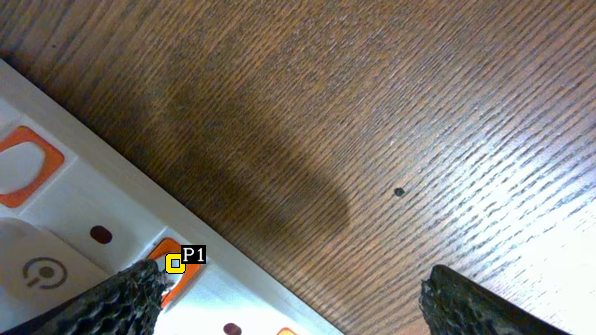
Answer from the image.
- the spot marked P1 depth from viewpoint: 10cm
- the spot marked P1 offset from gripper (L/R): 4cm to the left
